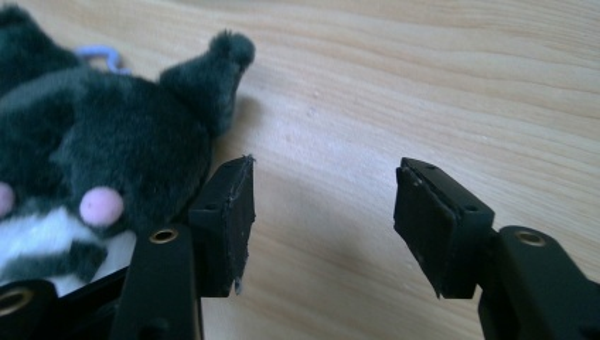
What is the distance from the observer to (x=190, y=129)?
0.106 m

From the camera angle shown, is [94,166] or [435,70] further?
[435,70]

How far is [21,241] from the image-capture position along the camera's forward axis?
0.262ft

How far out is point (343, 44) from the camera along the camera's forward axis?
159 millimetres

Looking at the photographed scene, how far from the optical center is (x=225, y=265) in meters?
0.072

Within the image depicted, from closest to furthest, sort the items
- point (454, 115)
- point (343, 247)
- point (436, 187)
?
point (436, 187) < point (343, 247) < point (454, 115)

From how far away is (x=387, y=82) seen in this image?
0.153 meters

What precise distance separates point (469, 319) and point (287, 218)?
80mm

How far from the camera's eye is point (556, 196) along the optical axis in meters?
0.137

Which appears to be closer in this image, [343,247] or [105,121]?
[105,121]

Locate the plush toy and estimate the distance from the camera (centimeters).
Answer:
(91, 163), 8.6 centimeters

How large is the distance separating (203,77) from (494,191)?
0.132 m

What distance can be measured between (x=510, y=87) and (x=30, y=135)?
0.649 ft

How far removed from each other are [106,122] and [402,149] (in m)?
0.116

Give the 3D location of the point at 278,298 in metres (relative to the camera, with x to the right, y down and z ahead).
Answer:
(-0.008, 0.049, 0.118)

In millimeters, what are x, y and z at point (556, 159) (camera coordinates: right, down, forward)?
(120, -5, 143)

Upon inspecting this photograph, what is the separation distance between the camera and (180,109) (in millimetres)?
105

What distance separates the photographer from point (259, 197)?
131 millimetres
